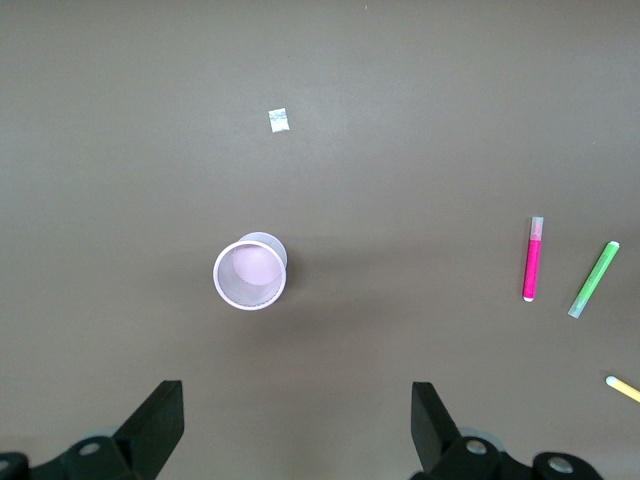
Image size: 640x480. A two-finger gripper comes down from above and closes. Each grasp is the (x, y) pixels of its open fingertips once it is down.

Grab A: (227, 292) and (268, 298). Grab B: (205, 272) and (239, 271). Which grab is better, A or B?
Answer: B

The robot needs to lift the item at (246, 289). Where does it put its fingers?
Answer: [[258, 277], [295, 298]]

